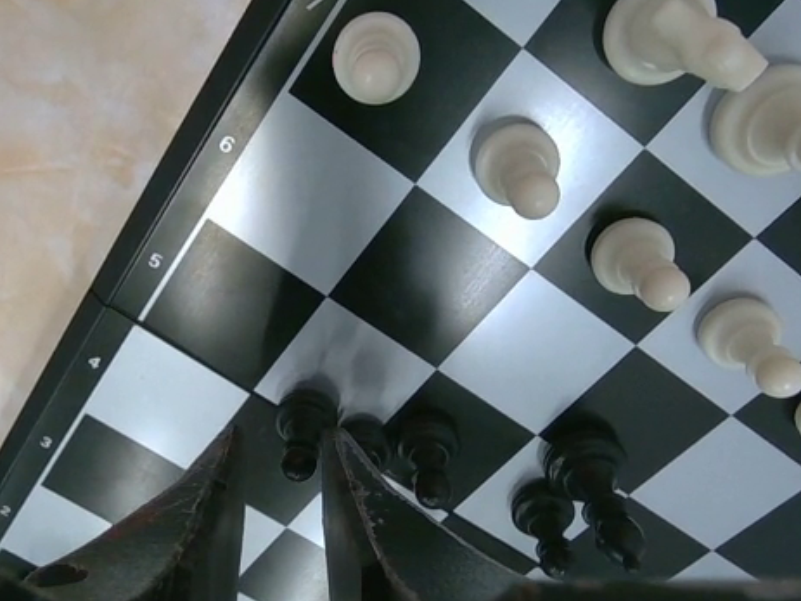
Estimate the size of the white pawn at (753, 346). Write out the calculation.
Real size ≈ 2.4 cm
Edge pixels: (715, 308), (798, 391)
Apparent size = √((798 - 715)² + (391 - 308)²) = 117 px
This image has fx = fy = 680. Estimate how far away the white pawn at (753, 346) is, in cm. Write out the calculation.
Depth = focal length × real size / apparent size = 680 × 2.4 / 117 = 13.9 cm
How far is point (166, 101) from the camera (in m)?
0.150
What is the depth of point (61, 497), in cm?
19.2
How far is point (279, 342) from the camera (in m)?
0.160
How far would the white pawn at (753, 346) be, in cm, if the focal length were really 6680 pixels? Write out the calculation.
Depth = focal length × real size / apparent size = 6680 × 2.4 / 117 = 137.0 cm
